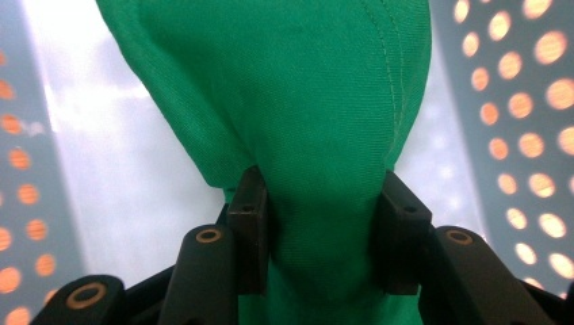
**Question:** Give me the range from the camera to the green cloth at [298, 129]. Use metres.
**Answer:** 0.078 meters

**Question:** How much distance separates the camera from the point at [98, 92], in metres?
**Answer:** 0.145 meters

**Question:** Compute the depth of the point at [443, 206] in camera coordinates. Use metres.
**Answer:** 0.142 meters

